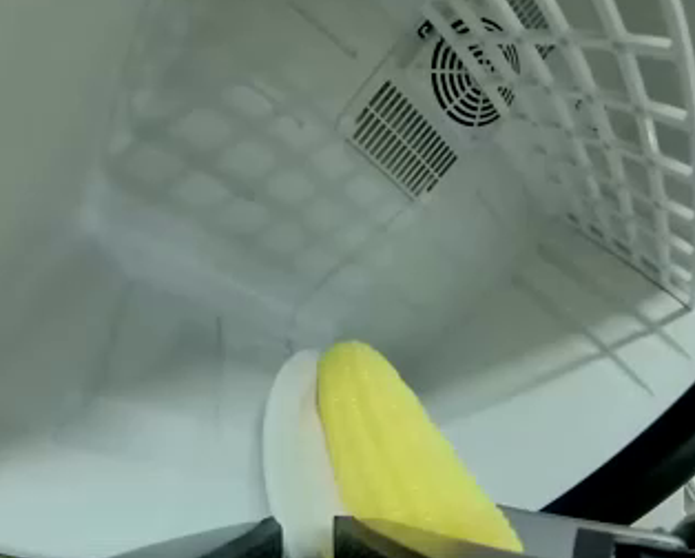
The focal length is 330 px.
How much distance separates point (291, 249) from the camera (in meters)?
0.266

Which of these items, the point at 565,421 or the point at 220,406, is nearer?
the point at 220,406

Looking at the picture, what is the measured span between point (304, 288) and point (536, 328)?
0.705 ft

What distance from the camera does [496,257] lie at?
34.1 cm

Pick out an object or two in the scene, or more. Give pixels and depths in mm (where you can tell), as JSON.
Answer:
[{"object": "white wire grid", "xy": [565, 36]}, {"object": "round fan vent", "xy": [457, 80], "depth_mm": 232}, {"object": "plate", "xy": [286, 448]}]

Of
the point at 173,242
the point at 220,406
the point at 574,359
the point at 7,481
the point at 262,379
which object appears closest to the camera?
the point at 7,481

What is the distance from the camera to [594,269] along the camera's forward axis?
0.913 feet

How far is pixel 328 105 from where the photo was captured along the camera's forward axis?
0.739 ft

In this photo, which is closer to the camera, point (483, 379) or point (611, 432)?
point (611, 432)

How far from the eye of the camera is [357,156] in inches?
9.86

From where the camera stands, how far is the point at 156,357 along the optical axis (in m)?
0.146

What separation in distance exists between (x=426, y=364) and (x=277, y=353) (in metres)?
0.192

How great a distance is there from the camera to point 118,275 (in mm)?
173

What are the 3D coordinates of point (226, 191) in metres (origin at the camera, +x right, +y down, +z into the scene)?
(-0.082, -0.063, 0.226)

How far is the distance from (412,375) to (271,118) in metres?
0.286

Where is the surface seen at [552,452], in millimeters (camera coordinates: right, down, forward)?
(173, 132, 231)

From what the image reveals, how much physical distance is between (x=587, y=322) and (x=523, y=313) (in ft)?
0.199

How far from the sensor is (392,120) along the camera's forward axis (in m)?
0.246
